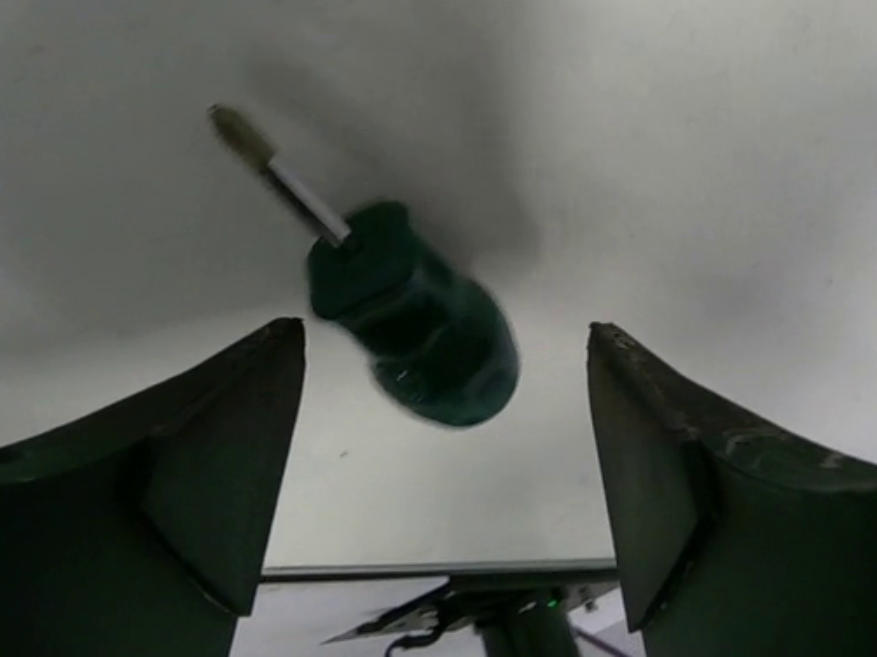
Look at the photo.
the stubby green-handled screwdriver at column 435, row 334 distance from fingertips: 0.6 cm.
